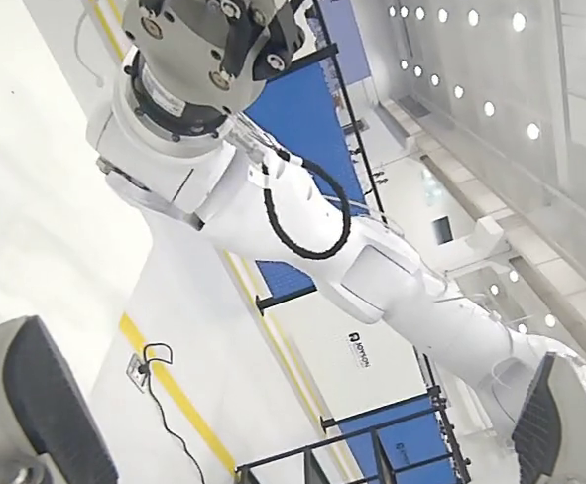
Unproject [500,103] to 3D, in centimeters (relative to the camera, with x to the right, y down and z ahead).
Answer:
(263.2, -174.6, 627.0)

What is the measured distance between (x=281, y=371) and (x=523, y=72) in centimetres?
458.3

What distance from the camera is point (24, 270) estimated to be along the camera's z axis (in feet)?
1.584

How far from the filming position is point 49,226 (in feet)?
1.816

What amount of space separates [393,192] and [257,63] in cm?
630.5

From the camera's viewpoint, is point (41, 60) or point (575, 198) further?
point (575, 198)

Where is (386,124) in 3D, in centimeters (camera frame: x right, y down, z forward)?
(129.1, -159.7, 688.1)

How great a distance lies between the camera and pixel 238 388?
2.852 m

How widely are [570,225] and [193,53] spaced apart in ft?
20.035

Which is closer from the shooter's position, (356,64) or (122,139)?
(122,139)

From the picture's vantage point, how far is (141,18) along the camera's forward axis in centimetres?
25.3

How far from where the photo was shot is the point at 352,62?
6637 millimetres

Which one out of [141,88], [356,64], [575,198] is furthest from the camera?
[356,64]

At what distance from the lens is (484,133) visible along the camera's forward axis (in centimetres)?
667.1

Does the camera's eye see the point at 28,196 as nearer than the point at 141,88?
No

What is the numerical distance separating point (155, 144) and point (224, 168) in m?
0.056

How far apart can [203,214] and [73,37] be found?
2469mm

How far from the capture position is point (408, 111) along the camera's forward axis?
297.17 inches

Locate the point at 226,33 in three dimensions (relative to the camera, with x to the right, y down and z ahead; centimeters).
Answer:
(-3.1, -9.6, 24.3)

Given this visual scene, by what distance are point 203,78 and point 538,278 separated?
6106 millimetres

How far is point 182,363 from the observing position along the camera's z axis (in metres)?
2.297

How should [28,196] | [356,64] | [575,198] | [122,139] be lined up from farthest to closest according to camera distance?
[356,64], [575,198], [28,196], [122,139]

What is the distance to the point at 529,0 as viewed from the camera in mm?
5381
